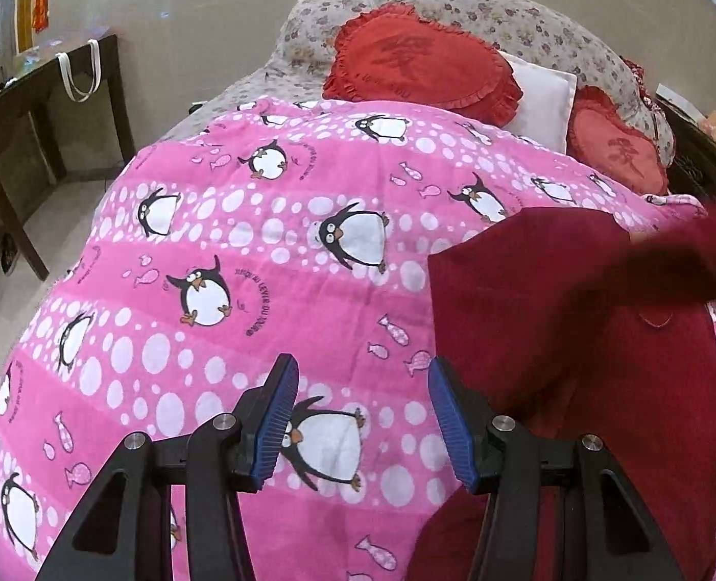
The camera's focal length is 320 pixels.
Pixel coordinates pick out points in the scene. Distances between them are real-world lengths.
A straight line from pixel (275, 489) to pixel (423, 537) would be 8.3cm long.
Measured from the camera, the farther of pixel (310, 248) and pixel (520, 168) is pixel (520, 168).
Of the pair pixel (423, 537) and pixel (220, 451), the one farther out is pixel (423, 537).
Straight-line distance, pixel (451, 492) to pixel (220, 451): 14.1cm.
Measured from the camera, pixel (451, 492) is 14.7cm away.
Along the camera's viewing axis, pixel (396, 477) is 15.1cm out.
